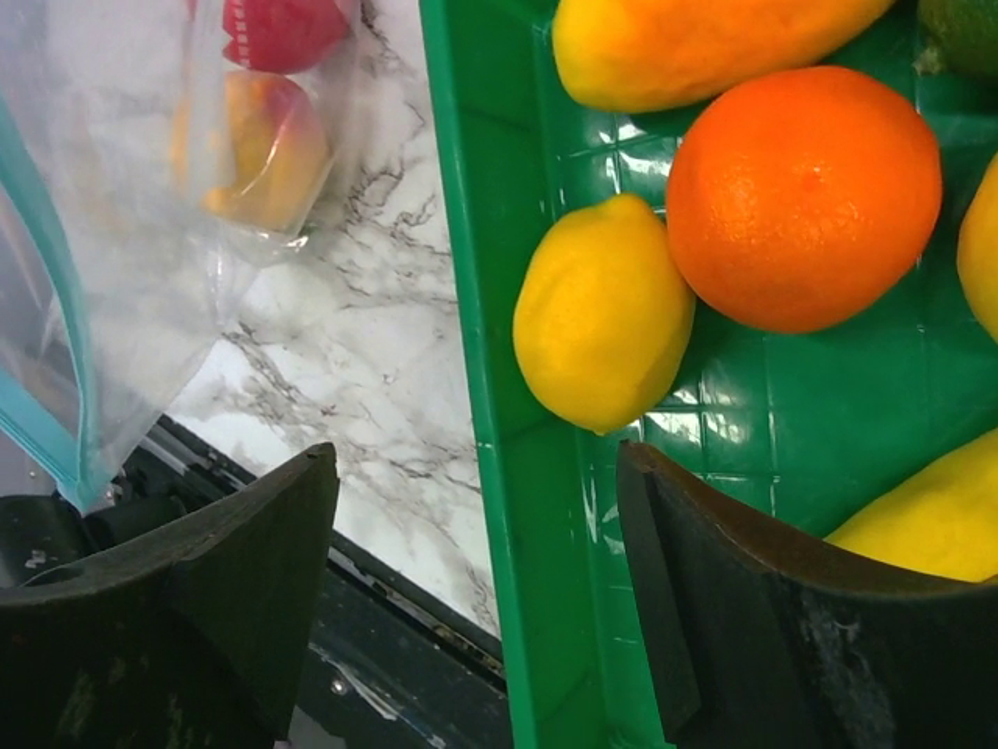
lateral delta fingertips to the yellow fruit @ [604, 305]
Report lengths in cm.
right by 3.9
What lateral offset do the fingertips have to make up to be aligned with the orange @ [805, 195], in cm?
right by 8.4
I'd like the distance from the camera to the orange @ [805, 195]. Report lengths in cm.
15.6
Does the TCP fall short of the yellow fruit @ [604, 305] after 10 cm along its heading?
No
